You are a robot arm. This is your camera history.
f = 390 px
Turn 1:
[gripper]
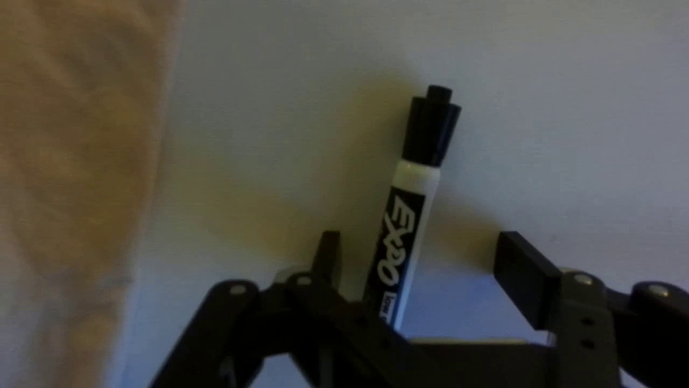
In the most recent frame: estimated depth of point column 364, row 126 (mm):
153
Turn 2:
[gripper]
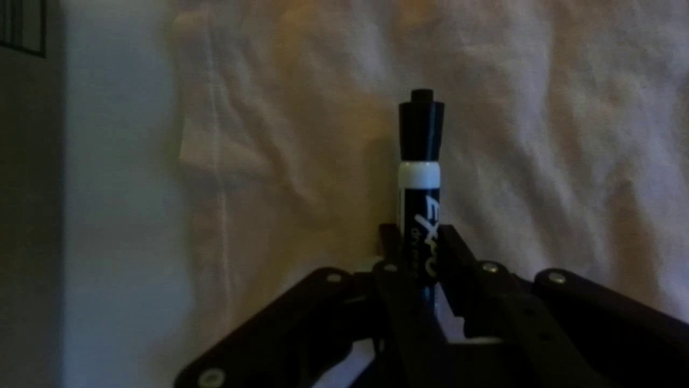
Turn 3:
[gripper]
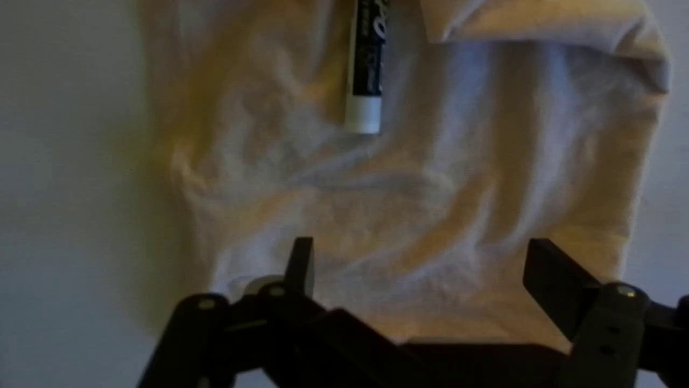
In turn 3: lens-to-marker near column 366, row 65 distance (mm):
199
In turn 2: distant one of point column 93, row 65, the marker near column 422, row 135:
point column 93, row 65
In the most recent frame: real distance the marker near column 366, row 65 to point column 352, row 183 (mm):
65
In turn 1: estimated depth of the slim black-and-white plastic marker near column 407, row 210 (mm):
148
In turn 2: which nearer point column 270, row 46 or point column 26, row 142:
point column 270, row 46
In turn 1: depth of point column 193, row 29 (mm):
144
